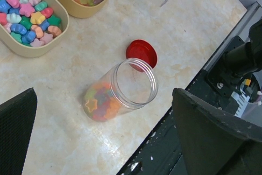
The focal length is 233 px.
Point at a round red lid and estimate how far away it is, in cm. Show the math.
Position in the image: (141, 52)
Edges: (128, 46), (157, 57)
Size in pixels = √((157 - 128)² + (57 - 46)²) = 31 px
True size ≈ 6.3 cm
Distance = focal length · true size / size in pixels = 233 · 6.3 / 31 = 47.4 cm
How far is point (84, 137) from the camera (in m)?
0.357
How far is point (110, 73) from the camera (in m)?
0.302
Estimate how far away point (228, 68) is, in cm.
52.8
